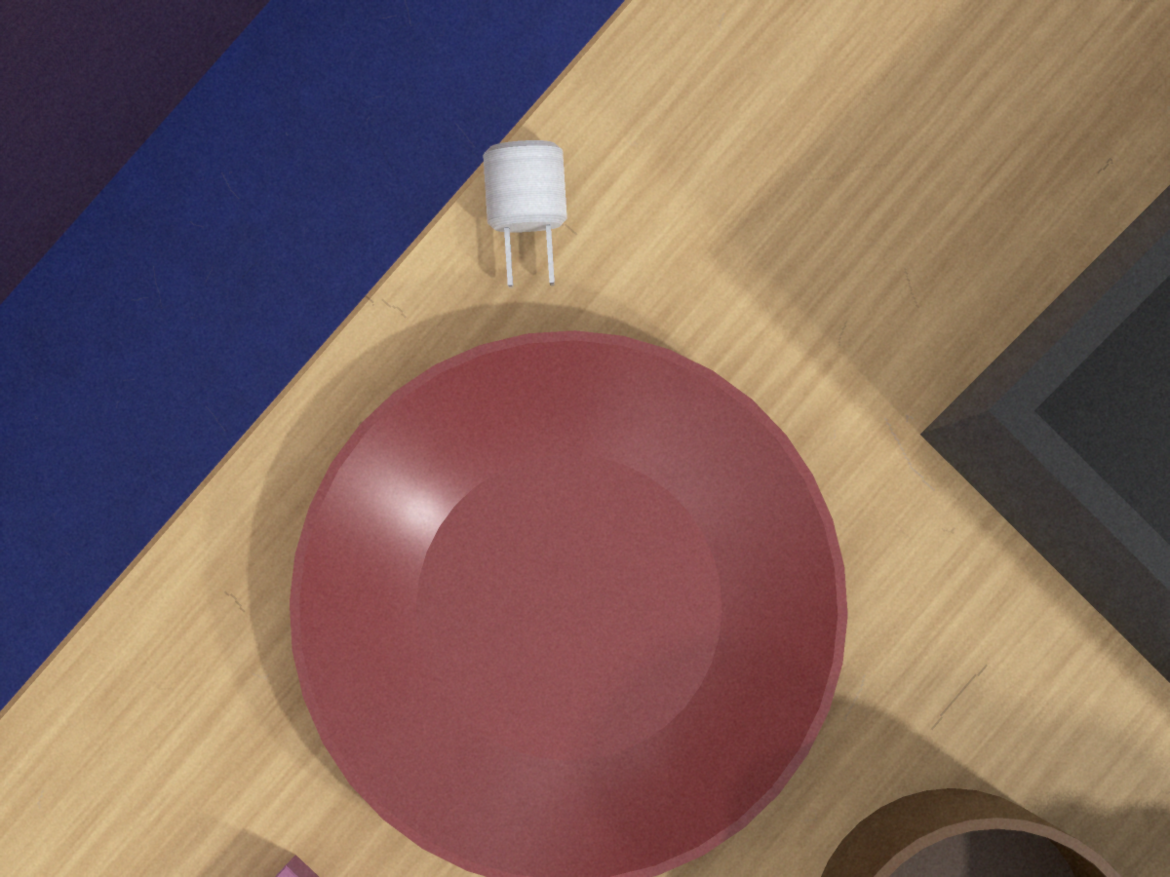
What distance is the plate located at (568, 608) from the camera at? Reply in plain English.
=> 27.5 inches.
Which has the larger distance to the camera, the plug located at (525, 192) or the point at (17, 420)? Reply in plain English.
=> The point at (17, 420) is further away.
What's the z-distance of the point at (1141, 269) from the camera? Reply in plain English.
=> I'd estimate 23.2 inches.
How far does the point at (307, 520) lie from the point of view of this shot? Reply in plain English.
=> It's about 26.8 inches away.
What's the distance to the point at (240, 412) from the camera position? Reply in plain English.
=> I'd estimate 61.6 inches.
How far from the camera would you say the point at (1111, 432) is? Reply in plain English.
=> Looks like 27.7 inches.
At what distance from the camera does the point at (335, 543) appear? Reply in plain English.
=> 27.0 inches or so.
